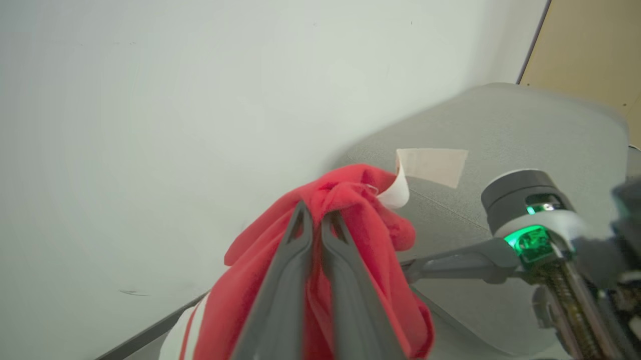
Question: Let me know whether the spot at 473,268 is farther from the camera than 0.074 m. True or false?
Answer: True.

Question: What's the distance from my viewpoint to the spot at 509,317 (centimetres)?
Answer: 39.4 cm.

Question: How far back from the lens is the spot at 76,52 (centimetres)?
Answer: 28.7 cm.

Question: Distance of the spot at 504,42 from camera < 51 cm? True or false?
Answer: False.

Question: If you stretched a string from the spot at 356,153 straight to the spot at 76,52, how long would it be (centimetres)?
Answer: 51.5 cm.

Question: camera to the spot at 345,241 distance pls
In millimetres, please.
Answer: 79 mm.

